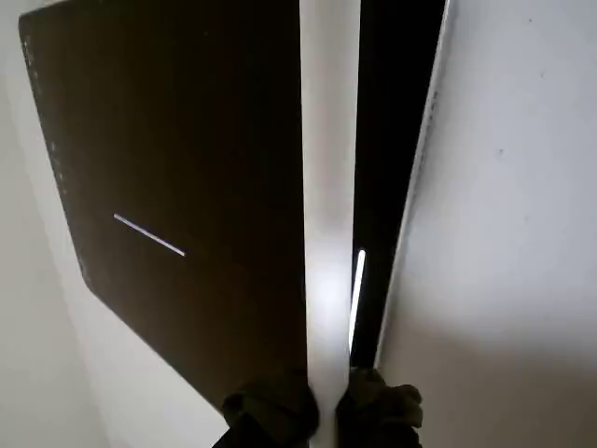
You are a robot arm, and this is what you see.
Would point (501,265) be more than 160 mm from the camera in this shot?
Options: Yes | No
No

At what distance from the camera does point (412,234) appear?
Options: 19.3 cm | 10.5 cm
10.5 cm

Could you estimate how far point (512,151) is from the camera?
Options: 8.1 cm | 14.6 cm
8.1 cm

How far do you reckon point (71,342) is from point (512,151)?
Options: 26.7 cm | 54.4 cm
54.4 cm

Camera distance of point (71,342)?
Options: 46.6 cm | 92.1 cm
46.6 cm

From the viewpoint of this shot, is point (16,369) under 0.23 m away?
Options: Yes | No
No

